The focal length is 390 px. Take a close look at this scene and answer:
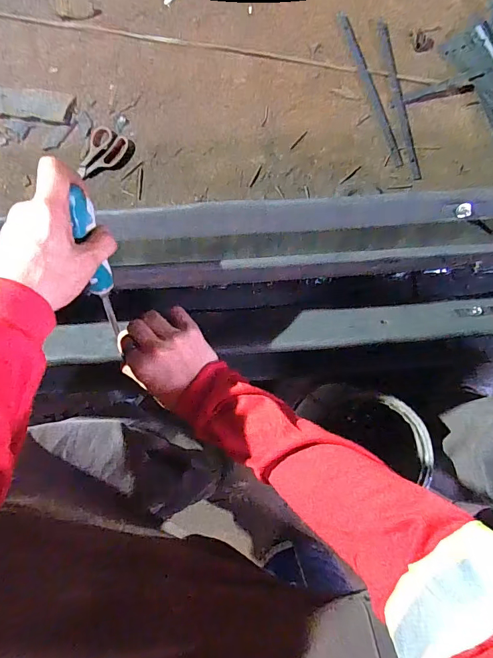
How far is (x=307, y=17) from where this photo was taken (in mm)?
787

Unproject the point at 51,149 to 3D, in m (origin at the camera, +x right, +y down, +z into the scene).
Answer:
(-0.375, -0.346, 0.751)

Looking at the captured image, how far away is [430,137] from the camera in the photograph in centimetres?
76.7

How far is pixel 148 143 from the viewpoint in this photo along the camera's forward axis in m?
0.76

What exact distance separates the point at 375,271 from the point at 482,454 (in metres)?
0.24

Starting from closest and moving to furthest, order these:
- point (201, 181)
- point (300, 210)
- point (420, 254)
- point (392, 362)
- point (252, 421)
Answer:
point (252, 421), point (420, 254), point (300, 210), point (392, 362), point (201, 181)

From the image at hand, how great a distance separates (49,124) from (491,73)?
860 millimetres

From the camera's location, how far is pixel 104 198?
73.2 centimetres

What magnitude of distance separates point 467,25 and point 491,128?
217 millimetres

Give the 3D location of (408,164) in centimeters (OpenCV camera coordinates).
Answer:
(31.6, -32.0, 75.7)

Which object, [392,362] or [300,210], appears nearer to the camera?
[300,210]

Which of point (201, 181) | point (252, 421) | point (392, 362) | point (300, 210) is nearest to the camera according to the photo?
point (252, 421)

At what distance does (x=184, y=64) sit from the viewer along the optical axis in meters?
0.78

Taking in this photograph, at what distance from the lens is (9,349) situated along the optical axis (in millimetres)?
259

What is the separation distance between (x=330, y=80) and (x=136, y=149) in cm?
40.9

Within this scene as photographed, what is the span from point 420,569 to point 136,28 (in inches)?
38.53

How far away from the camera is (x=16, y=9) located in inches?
30.61

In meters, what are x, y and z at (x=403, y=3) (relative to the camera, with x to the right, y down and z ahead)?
(0.318, -0.659, 0.788)

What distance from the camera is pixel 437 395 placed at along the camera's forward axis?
0.64m

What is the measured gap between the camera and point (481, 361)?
22.94 inches

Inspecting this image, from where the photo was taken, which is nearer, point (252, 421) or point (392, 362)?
point (252, 421)

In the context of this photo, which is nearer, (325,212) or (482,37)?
(325,212)

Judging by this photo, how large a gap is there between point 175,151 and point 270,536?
725mm
